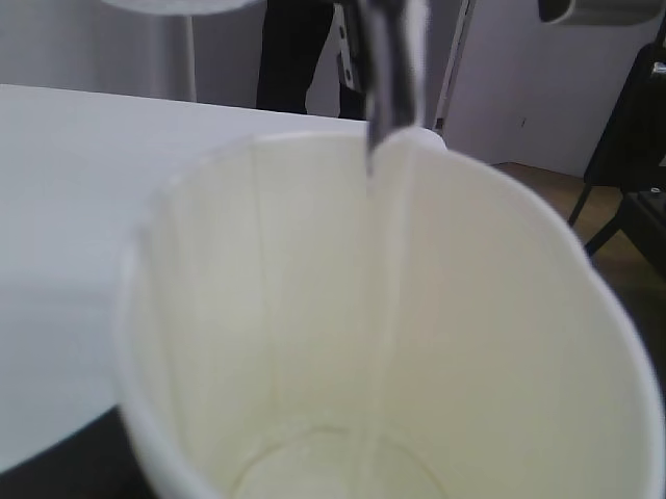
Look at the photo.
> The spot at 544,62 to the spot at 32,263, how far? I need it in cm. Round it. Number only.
207
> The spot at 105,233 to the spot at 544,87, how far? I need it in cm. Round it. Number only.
205
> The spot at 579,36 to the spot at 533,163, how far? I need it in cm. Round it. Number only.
52
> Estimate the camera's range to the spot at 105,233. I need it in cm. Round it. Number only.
34
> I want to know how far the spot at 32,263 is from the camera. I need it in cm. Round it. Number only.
30
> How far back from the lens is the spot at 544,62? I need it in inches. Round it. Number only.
78
